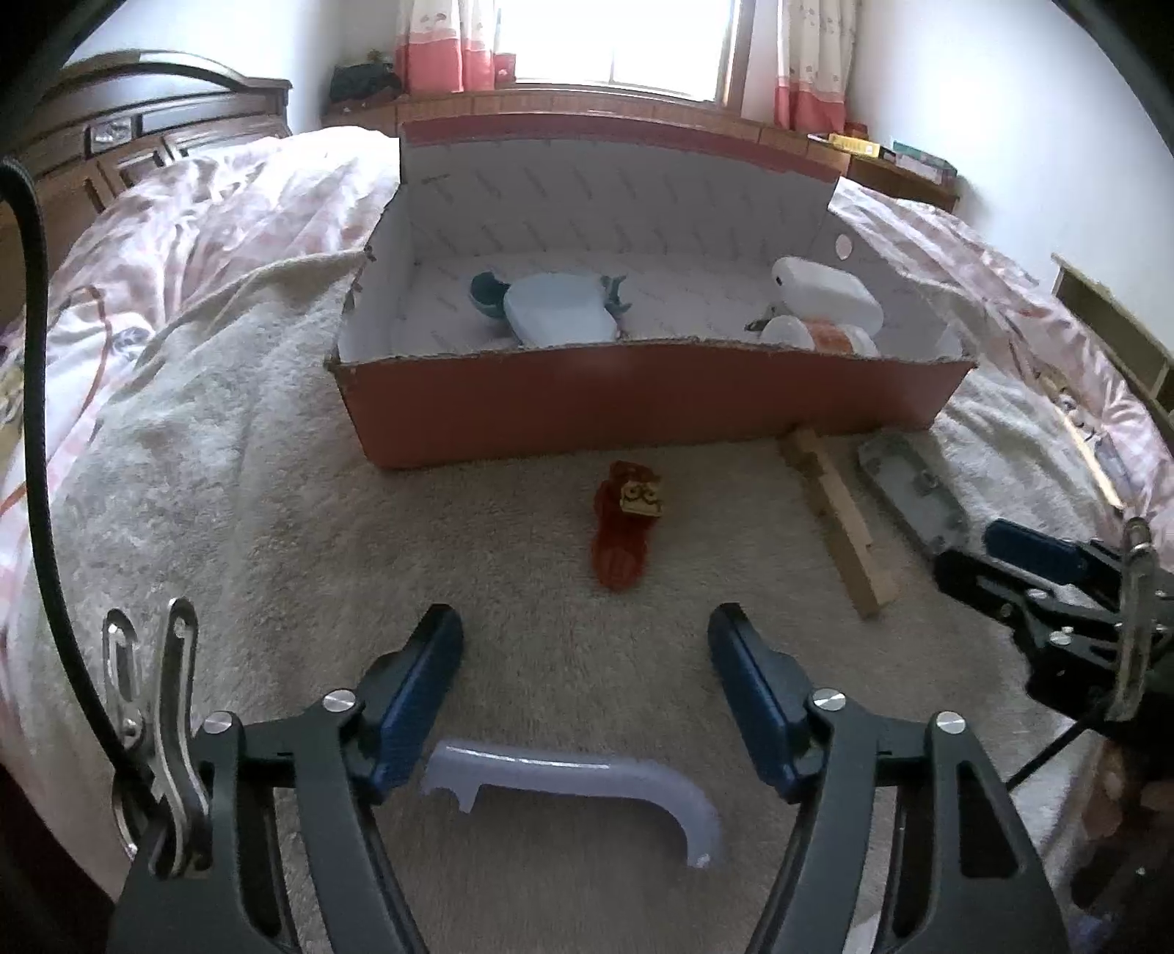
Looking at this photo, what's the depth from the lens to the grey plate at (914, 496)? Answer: 15.7 cm
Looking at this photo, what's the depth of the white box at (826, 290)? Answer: 16.9 cm
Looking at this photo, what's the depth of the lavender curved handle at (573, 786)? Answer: 8.3 cm
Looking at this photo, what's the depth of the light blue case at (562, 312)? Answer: 16.7 cm
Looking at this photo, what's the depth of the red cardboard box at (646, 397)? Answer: 14.0 cm
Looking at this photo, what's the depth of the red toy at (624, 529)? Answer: 13.4 cm
